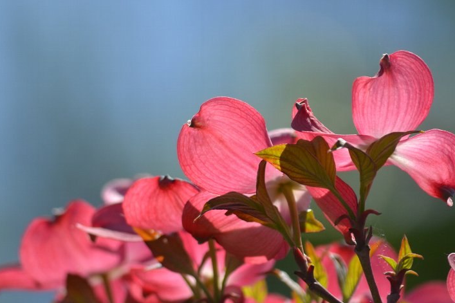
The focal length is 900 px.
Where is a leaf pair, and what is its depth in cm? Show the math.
Pixel: (251, 206)
Edges: (211, 199), (289, 228)
Apparent span = √((289 − 211)² + (228 − 199)²) = 83 px
Actual span ≈ 3.3 cm
Depth = focal length × actual span / apparent span = 900 × 3.3 / 83 = 35.8 cm
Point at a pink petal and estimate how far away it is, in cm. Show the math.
Pixel: (232, 230)
Edges: (185, 211), (285, 253)
Apparent span = √((285 − 185)² + (253 − 211)²) = 108 px
Actual span ≈ 4.9 cm
Depth = focal length × actual span / apparent span = 900 × 4.9 / 108 = 40.8 cm
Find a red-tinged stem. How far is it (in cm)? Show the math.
Pixel: (293, 216)
Edges: (287, 185), (302, 253)
Apparent span = √((302 − 287)² + (253 − 185)²) = 70 px
Actual span ≈ 3.0 cm
Depth = focal length × actual span / apparent span = 900 × 3.0 / 70 = 38.6 cm
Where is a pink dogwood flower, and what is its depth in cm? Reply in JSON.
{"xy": [392, 115], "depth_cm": 37.0}
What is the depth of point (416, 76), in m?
0.370
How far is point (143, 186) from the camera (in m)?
0.418
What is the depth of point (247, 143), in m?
0.380
